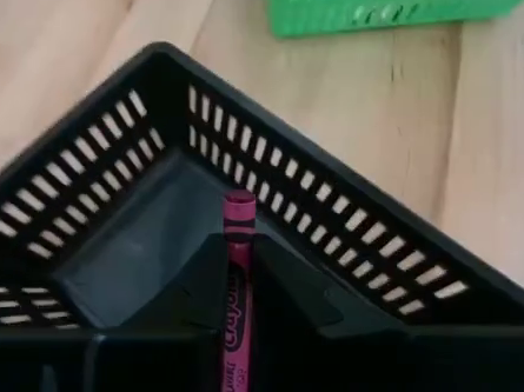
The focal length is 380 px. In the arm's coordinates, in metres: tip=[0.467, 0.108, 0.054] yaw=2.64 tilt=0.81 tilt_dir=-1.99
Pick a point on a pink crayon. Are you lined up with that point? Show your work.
Pink crayon: pixel (238, 199)
Going straight down, the gripper lands at: (244, 286)
Error right in the picture ≈ 0.000 m
Error up in the picture ≈ 0.011 m
Picture right, in the arm's axes = (cos(yaw), sin(yaw)) = (cos(2.64), sin(2.64)) = (-0.877, 0.481)
Picture up, in the arm's axes = (-sin(yaw), cos(yaw)) = (-0.481, -0.877)
Move = error right × picture right + error up × picture up = 0.000 × (-0.877, 0.481) + 0.011 × (-0.481, -0.877) = (-0.005, -0.010) m
New position = tip + move = (0.467, 0.108) + (-0.005, -0.010) = (0.462, 0.098) m
Length of the move = √((-0.005)² + (-0.010)²) = 0.011 m
Lined up (within 0.02 m)? 0.011 < 0.02, so yes
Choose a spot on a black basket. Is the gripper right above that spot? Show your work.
Black basket: pixel (62, 246)
Going straight down, the gripper lands at: (244, 286)
Error right in the picture ≈ -0.078 m
Error up in the picture ≈ 0.016 m
Picture right, in the arm's axes = (cos(yaw), sin(yaw)) = (cos(2.64), sin(2.64)) = (-0.877, 0.481)
Picture up, in the arm's axes = (-sin(yaw), cos(yaw)) = (-0.481, -0.877)
Move = error right × picture right + error up × picture up = -0.078 × (-0.877, 0.481) + 0.016 × (-0.481, -0.877) = (0.061, -0.052) m
New position = tip + move = (0.467, 0.108) + (0.061, -0.052) = (0.528, 0.056) m
Length of the move = √(0.061² + (-0.052)²) = 0.080 m
Lined up (within 0.02 m)? 0.080 ≥ 0.02, so no
